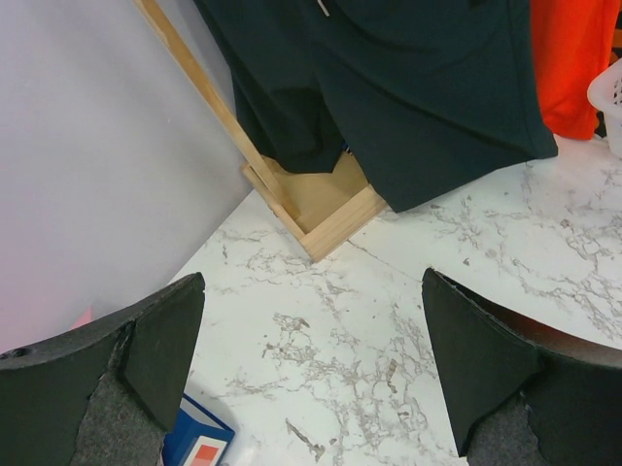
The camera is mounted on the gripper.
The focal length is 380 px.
In this image, the depth of the spot at pixel column 546, row 141 is roughly 49 centimetres.
From the lens, the spot at pixel column 344, row 409 is about 45 centimetres away.
From where the picture was taken, the spot at pixel column 162, row 217 is about 62 centimetres away.
In camera coordinates, the spot at pixel column 26, row 240 has a depth of 50 centimetres.
The photo places the spot at pixel column 241, row 335 at a depth of 56 centimetres.
Of the spot at pixel column 334, row 247 and the spot at pixel column 324, row 430, the camera is farther from the spot at pixel column 334, row 247.
The segment joining the spot at pixel column 344, row 409 and the spot at pixel column 324, row 430 has a length of 3 centimetres.
